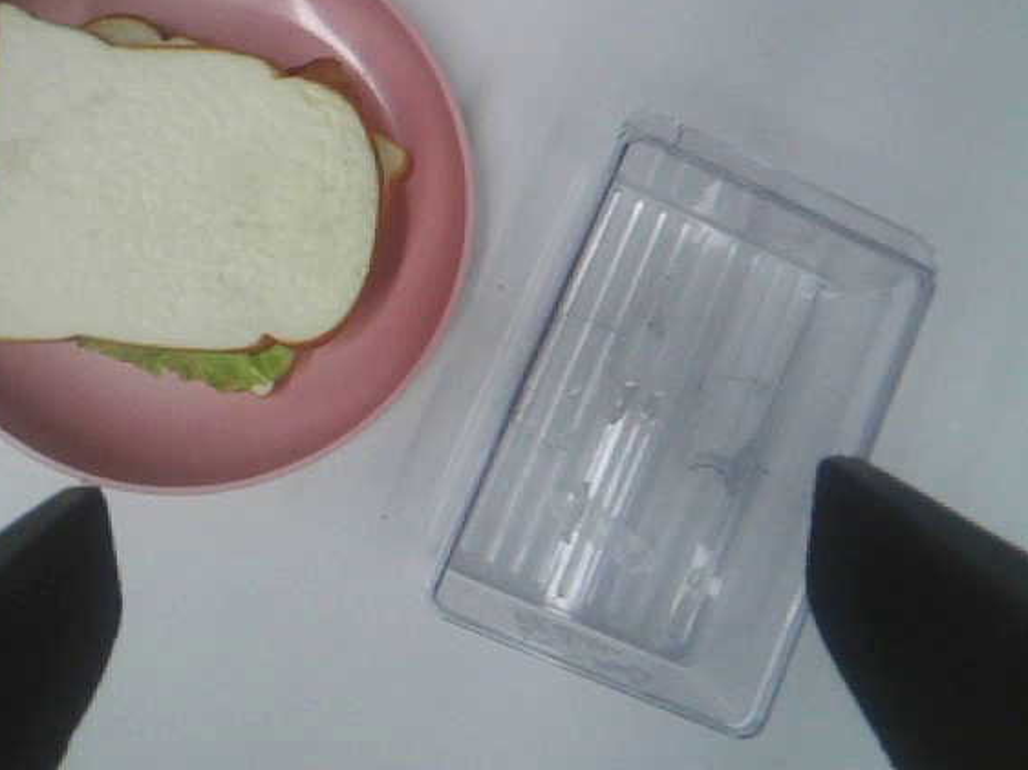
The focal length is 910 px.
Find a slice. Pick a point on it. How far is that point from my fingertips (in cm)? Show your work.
Where the fingertips would meet: pixel (451, 534), depth ≈ 12.0 cm
Slice: pixel (176, 198), depth ≈ 31.4 cm
Forward = object depth − fingertip depth = 31.4 − 12.0 = 19.4 cm
Right of the fingertips ≈ -9.4 cm
Down from the fingertips ≈ -6.5 cm
Total distance = √(forward² + right² + down²) = √(19.4² + (-9.4)² + (-6.5)²) = 22.5 cm
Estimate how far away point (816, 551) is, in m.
0.119
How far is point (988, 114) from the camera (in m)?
0.407
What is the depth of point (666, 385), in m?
0.387
